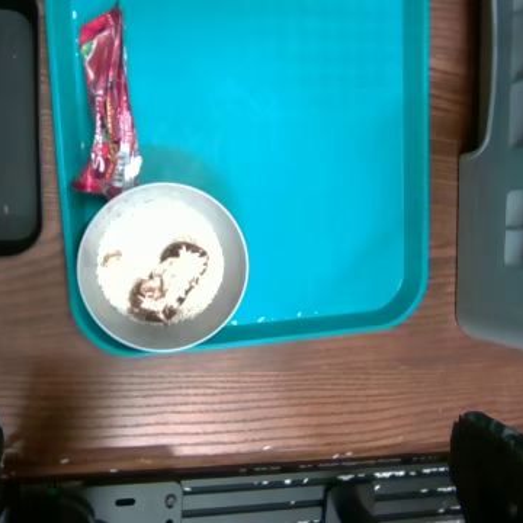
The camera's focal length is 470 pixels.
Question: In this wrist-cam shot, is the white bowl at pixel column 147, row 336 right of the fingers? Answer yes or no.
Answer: no

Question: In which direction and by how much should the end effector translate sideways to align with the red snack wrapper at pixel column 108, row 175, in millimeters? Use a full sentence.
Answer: I need to move sideways to line up with the red snack wrapper at pixel column 108, row 175, and the move is 83 millimeters to the left.

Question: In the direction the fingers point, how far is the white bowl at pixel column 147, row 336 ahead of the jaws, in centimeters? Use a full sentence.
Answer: The forward offset of the white bowl at pixel column 147, row 336 from the gripper's fingertips along the gripper's axis is 21.7 centimeters.

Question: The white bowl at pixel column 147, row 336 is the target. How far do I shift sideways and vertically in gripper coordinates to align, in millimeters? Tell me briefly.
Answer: Go 59 millimeters to the left and 128 millimeters down.

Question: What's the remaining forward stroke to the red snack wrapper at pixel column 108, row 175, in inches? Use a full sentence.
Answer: In the gripper's forward direction, the gap from the tips to the red snack wrapper at pixel column 108, row 175 measures 9.9 inches.

